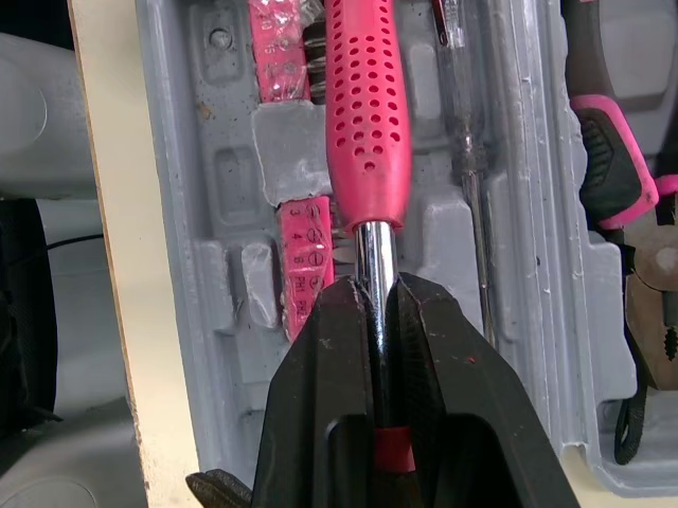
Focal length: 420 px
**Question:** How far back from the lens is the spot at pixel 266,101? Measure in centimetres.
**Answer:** Approximately 13.3 cm

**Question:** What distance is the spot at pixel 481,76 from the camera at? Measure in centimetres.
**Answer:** Approximately 13.5 cm

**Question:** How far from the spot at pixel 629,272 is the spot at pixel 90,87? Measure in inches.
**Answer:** Approximately 8.0 in

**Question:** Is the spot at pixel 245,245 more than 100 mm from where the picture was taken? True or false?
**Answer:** True

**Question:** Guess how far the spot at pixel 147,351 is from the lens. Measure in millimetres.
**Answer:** Approximately 160 mm

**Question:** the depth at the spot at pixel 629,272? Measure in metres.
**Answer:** Approximately 0.133 m

